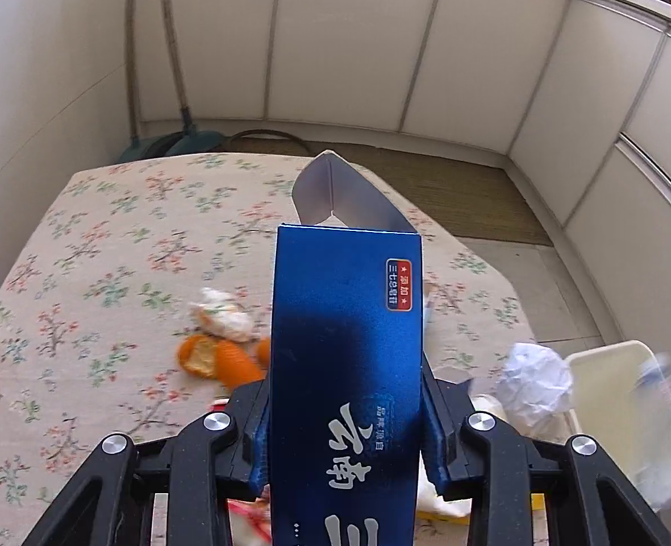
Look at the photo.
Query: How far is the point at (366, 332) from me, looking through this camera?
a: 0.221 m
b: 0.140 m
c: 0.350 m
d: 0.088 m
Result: d: 0.088 m
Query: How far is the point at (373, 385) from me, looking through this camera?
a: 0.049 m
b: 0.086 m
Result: b: 0.086 m
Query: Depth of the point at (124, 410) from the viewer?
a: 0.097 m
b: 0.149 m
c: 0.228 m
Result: c: 0.228 m
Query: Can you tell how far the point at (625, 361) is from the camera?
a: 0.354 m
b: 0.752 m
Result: a: 0.354 m
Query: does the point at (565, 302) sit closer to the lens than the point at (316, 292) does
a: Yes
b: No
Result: b: No
